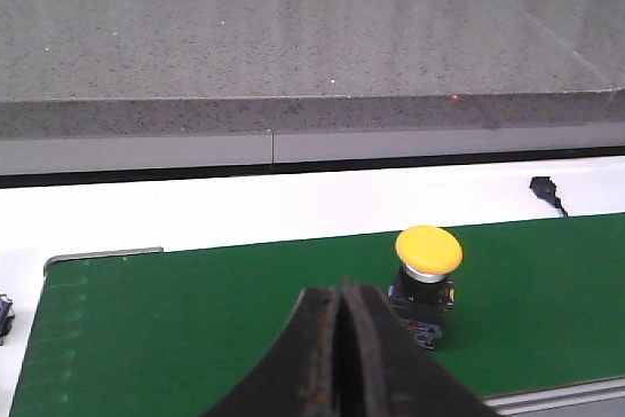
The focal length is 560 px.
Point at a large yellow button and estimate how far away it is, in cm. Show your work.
Position in the image: (428, 249)
Edge pixels: (396, 241), (461, 258)
Size in pixels = sqrt((461 - 396)**2 + (258 - 241)**2) = 67 px
Actual size ~ 3.8 cm
Depth = focal length * actual size / size in pixels = 560 * 3.8 / 67 = 31.8 cm
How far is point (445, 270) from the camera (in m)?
0.315
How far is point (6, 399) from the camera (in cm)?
38.2
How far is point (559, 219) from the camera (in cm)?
46.1
